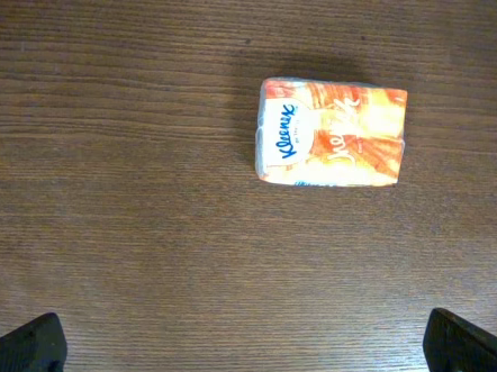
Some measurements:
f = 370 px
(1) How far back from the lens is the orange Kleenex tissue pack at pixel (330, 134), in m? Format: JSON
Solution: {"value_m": 0.188}
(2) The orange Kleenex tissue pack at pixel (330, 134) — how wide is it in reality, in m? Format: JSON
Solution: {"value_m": 0.052}
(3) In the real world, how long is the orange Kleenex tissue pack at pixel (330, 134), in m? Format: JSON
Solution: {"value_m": 0.077}
